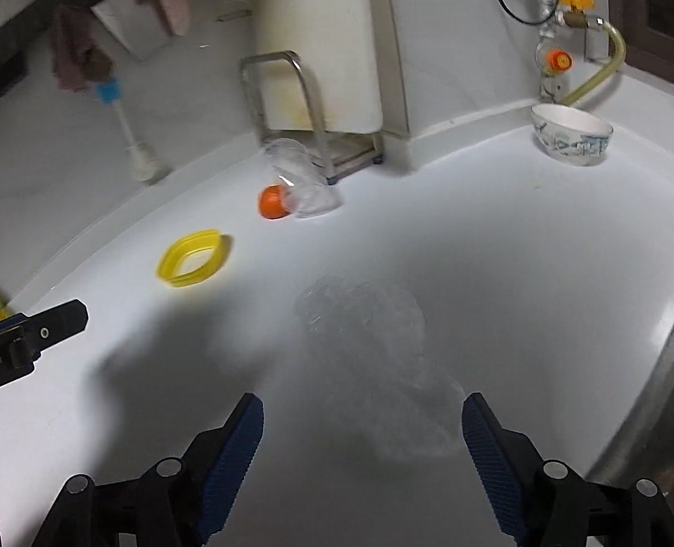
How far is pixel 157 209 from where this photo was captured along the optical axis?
49.2cm

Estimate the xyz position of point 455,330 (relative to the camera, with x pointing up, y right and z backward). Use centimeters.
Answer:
(-3.7, 8.0, -21.9)

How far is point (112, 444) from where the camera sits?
0.204 metres

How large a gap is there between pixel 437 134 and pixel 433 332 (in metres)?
0.275

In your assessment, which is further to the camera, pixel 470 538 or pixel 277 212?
pixel 277 212

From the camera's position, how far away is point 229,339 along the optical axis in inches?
10.11

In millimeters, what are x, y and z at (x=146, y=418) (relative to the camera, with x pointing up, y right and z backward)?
(-105, -150, -217)

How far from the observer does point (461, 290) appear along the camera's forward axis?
0.244 metres

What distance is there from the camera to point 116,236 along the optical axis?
472 millimetres

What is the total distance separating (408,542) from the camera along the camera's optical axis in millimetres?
129

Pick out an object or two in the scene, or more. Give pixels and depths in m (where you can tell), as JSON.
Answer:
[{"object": "patterned bowl", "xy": [572, 134], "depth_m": 0.314}, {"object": "crumpled clear plastic wrap", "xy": [378, 353]}, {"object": "white counter", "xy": [527, 286], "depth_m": 0.232}]

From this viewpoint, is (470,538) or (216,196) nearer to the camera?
(470,538)

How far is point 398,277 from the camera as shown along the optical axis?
266mm

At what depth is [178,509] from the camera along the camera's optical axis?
0.057m

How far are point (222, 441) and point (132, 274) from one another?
36.9 centimetres

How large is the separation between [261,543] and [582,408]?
0.678 ft

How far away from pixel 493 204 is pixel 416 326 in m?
0.174

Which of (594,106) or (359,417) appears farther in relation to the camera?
(594,106)
